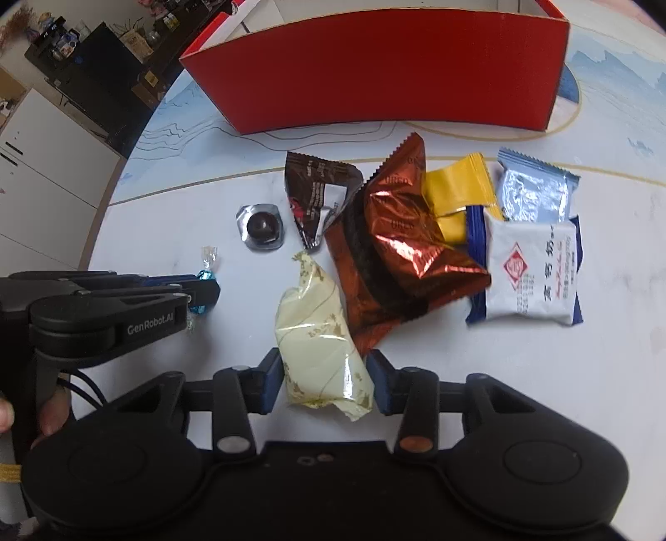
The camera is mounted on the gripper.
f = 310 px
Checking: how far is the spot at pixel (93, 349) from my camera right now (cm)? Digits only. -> 9.1
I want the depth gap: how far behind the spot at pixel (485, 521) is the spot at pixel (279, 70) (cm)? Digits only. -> 15.5
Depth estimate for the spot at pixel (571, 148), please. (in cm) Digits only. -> 17.4
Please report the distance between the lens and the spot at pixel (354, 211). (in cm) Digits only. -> 14.8
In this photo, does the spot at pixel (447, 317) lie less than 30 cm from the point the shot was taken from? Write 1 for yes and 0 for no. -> 1
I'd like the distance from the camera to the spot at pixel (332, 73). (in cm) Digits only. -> 18.7
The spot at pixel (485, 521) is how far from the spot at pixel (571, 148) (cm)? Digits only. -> 26.6
